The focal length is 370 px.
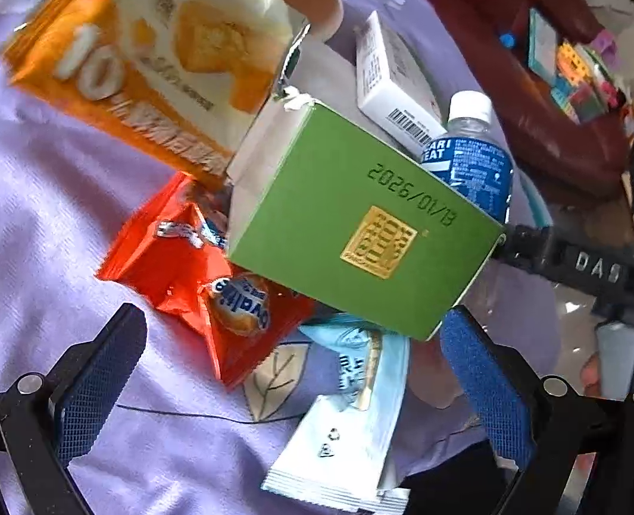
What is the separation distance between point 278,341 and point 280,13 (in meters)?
0.157

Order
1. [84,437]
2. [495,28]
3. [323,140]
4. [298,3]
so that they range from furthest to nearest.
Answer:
[495,28] → [298,3] → [323,140] → [84,437]

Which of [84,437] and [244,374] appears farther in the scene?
[244,374]

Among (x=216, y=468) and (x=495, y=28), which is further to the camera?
(x=495, y=28)

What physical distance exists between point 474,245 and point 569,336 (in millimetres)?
1860

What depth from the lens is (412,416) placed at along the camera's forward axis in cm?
22.5

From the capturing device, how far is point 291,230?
0.401 ft

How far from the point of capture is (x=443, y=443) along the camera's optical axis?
23.4 centimetres

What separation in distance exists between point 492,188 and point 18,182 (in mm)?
256

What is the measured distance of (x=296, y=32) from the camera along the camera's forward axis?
6.28 inches

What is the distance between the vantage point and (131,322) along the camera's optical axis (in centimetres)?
9.3

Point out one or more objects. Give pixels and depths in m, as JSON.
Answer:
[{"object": "dark red sofa", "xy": [509, 19], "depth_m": 1.071}, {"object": "orange cake bag", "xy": [147, 59], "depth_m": 0.109}, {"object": "green box", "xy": [361, 227], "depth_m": 0.125}, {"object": "orange-red snack wrapper", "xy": [195, 280], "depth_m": 0.143}, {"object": "white box", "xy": [392, 77], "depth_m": 0.208}, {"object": "pale blue wrapper", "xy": [350, 423], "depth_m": 0.145}]

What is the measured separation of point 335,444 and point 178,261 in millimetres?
104

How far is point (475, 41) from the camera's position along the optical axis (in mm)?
773

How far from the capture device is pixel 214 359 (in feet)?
0.437

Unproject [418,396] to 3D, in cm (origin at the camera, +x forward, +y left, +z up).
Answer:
(23.3, -7.0, -9.7)

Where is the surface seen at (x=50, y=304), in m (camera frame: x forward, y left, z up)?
(0.131, 0.117, -0.025)

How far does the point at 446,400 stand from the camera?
9.69 inches
